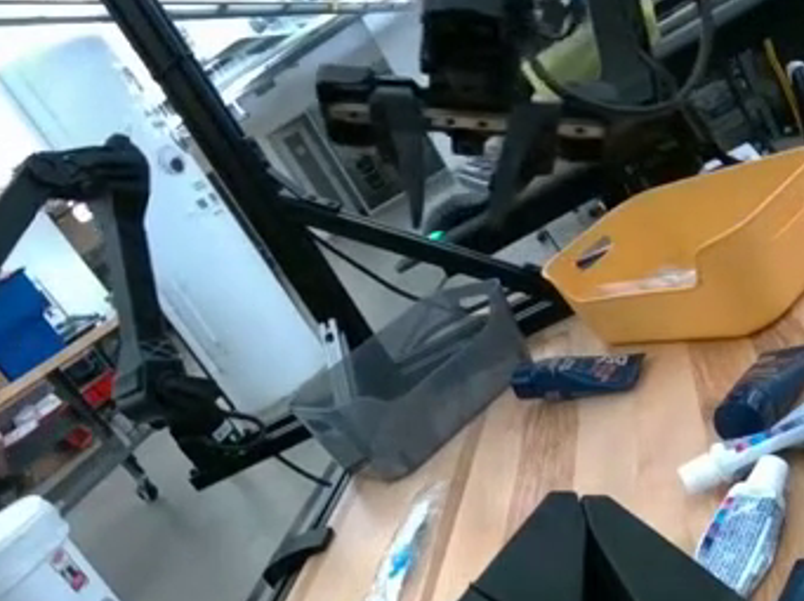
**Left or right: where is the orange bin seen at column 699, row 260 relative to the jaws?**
right

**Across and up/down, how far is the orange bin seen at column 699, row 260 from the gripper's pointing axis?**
right 11.3 centimeters; down 3.7 centimeters

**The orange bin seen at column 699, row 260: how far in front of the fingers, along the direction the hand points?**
40.1 centimeters

